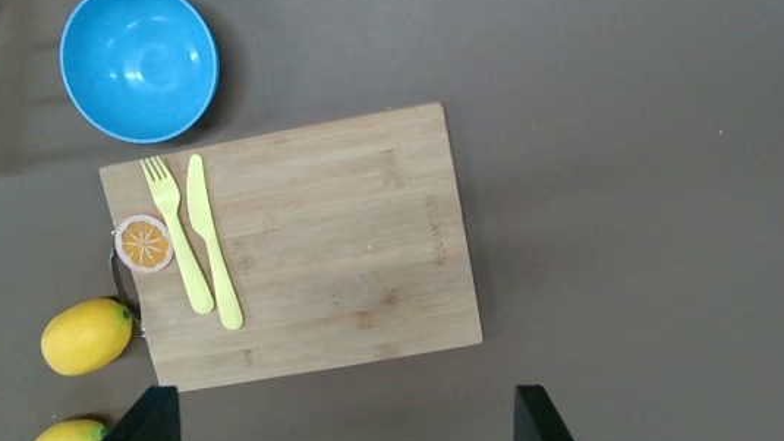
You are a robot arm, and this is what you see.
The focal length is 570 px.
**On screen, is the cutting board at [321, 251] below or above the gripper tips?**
above

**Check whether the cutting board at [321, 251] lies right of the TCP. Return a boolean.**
false

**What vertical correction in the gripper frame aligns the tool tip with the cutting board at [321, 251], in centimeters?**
down by 3.5 cm

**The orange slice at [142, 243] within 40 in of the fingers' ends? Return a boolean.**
true

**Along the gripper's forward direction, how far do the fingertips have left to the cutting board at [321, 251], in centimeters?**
37.5 cm

